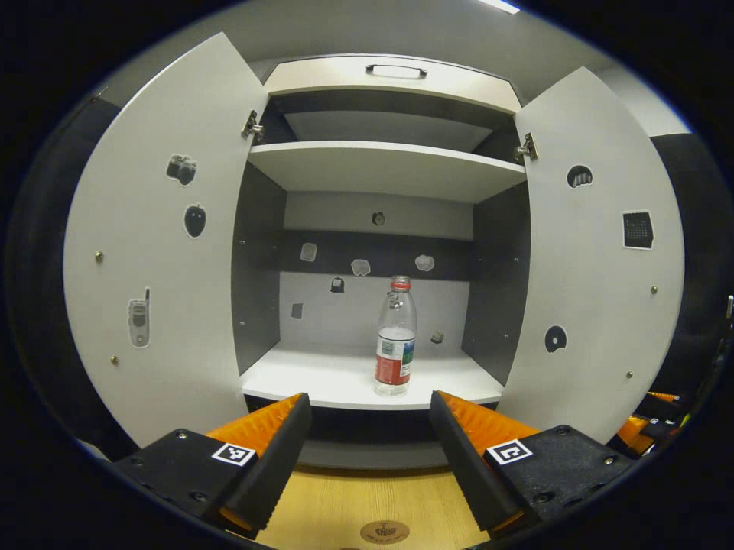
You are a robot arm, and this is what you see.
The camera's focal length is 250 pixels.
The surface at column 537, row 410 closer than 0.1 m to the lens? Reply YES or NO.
NO

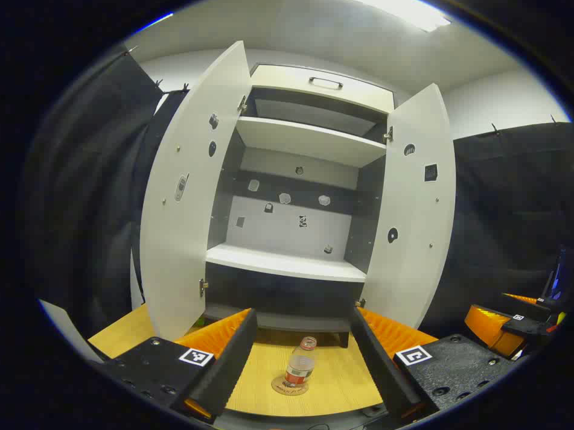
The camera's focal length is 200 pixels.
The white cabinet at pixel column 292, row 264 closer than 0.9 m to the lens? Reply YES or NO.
YES

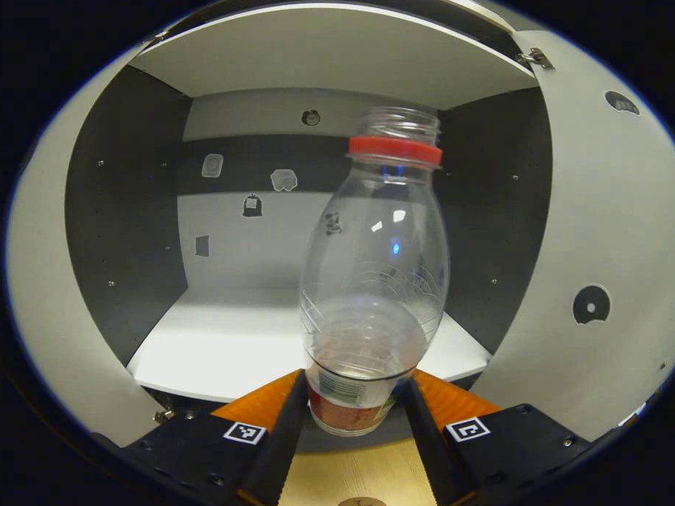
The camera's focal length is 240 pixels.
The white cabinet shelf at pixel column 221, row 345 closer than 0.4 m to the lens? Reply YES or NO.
YES

